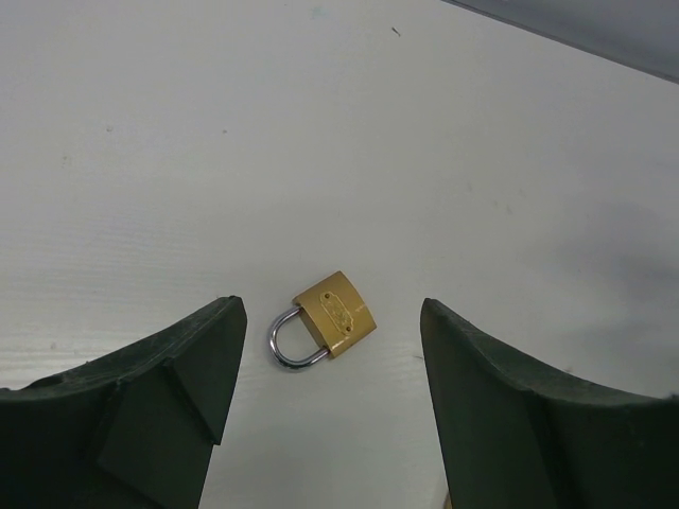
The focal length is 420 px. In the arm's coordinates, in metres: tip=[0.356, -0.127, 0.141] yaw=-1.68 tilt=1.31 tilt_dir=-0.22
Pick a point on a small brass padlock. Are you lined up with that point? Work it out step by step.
Small brass padlock: at (331, 308)
Going straight down, the gripper lands at: (259, 358)
Gap right in the image ≈ 0.043 m
Gap up in the image ≈ 0.034 m
Image right, in the arm's axes = (cos(yaw), sin(yaw)) = (cos(-1.68), sin(-1.68)) = (-0.109, -0.994)
Image up, in the arm's axes = (-sin(yaw), cos(yaw)) = (0.994, -0.109)
Move = gap right * image right + gap up * image up = 0.043 * (-0.109, -0.994) + 0.034 * (0.994, -0.109) = (0.029, -0.046) m
Target = tip + move = (0.356, -0.127) + (0.029, -0.046) = (0.385, -0.173) m
Length of the move = sqrt(0.029^2 + (-0.046)^2) = 0.054 m
Lined up (within 0.02 m)? 0.054 >= 0.02, so no
